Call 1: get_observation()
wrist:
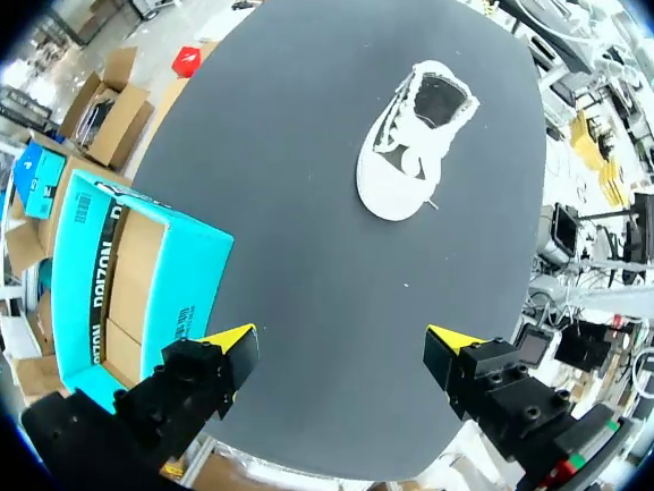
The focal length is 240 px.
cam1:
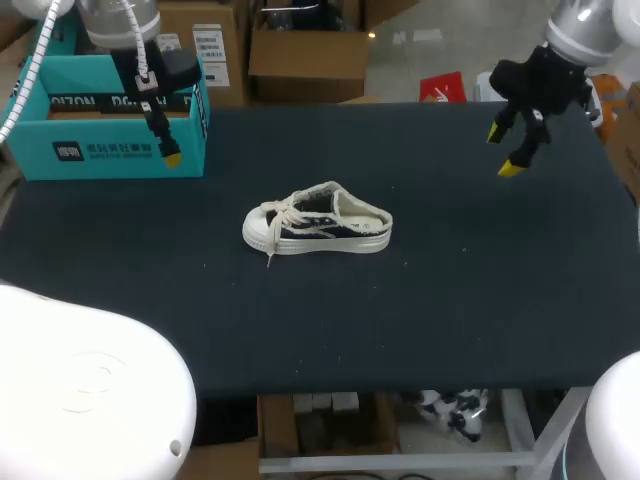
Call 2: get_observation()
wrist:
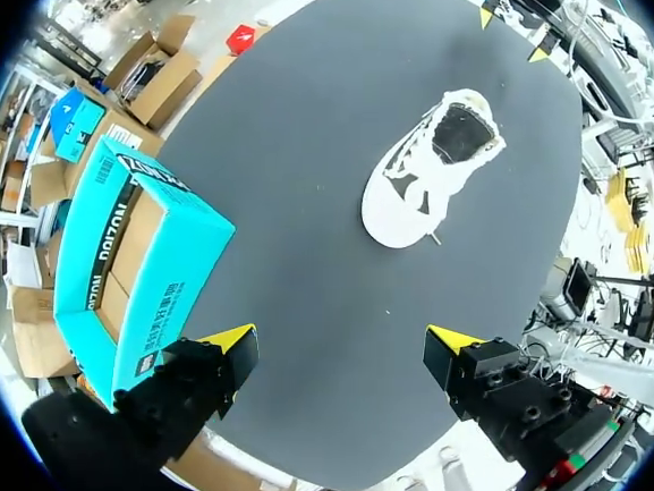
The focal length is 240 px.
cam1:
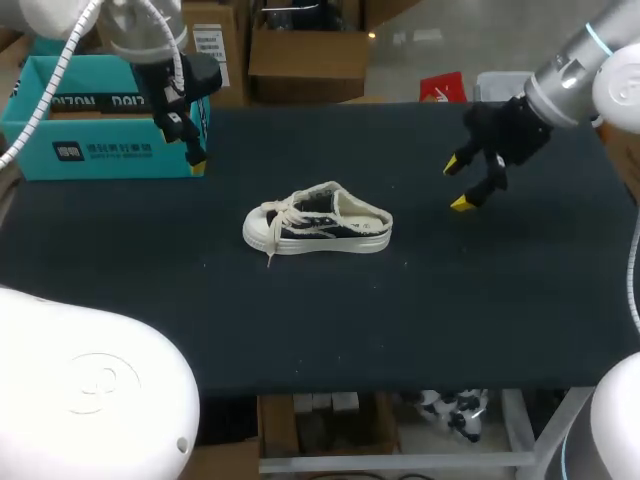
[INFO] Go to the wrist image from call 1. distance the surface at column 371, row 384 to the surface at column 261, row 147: 367 millimetres
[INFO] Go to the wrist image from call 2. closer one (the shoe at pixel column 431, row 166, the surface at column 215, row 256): The shoe at pixel column 431, row 166
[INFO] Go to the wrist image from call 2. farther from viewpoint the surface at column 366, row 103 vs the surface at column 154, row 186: The surface at column 366, row 103
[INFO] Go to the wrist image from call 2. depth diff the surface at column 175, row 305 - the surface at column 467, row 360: 197 millimetres
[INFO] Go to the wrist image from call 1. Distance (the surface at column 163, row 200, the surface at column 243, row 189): 139 millimetres
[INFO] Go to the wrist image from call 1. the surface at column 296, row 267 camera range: 300 millimetres
